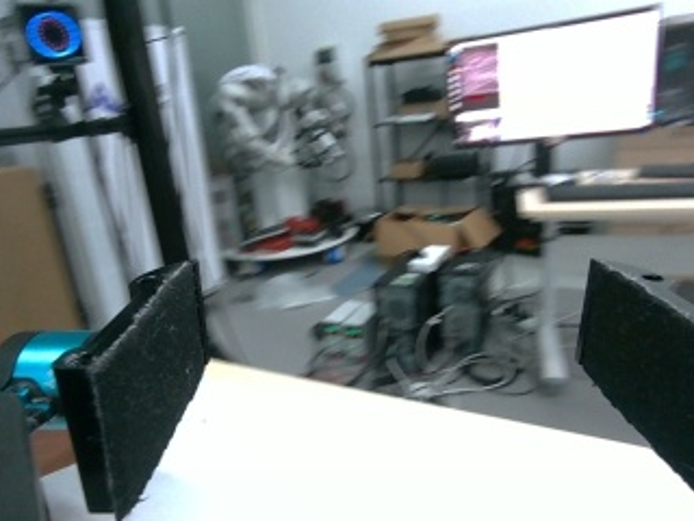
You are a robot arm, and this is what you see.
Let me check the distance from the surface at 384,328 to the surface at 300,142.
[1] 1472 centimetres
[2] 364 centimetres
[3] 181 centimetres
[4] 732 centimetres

3

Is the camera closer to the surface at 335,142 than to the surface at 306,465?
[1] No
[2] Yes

1

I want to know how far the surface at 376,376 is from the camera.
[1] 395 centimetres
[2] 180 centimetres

2

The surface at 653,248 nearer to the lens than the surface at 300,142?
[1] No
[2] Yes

2

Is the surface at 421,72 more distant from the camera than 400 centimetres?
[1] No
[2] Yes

1

